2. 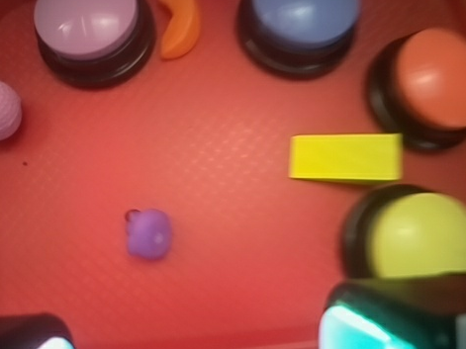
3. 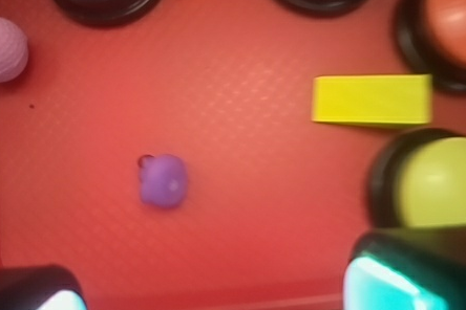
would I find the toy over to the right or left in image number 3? Left.
